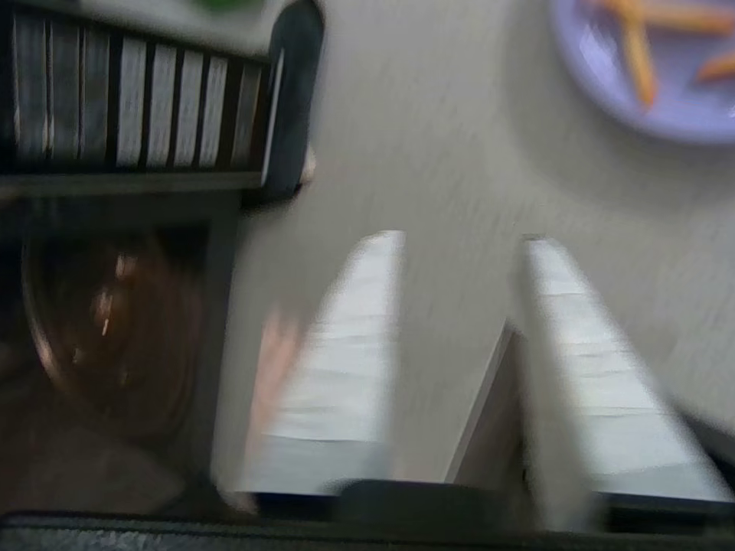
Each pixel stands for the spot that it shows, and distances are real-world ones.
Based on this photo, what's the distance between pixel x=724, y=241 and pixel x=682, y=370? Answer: About 8.4 centimetres
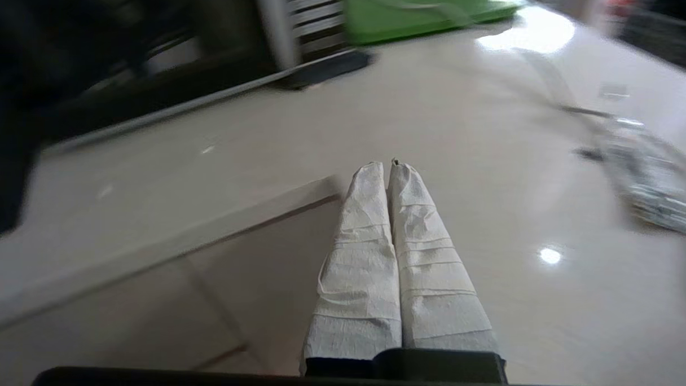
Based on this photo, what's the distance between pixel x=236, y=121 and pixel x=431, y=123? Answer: About 30.5 centimetres
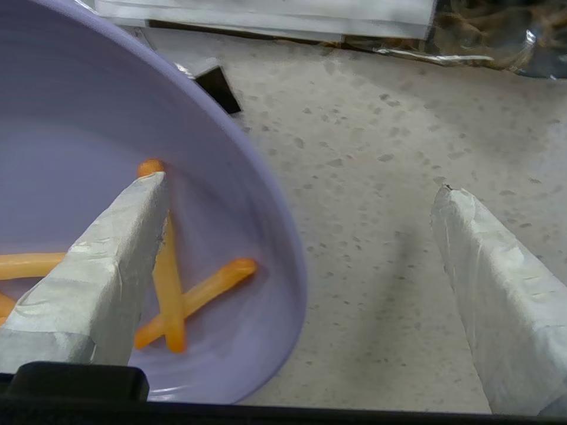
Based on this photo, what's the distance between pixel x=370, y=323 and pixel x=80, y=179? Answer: About 14.9 centimetres
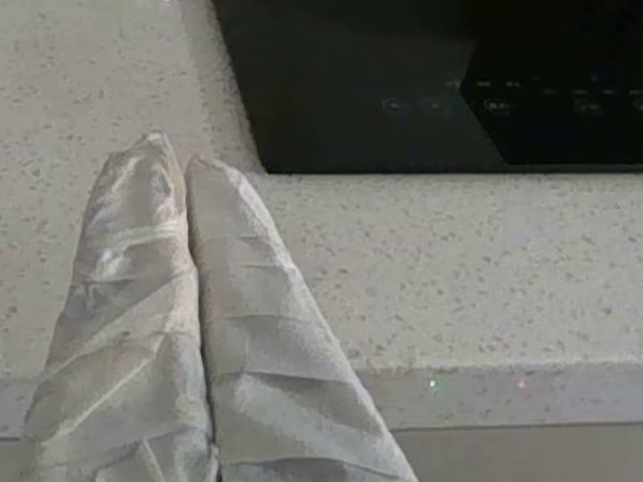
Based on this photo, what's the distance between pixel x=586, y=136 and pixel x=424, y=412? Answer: About 17.3 centimetres
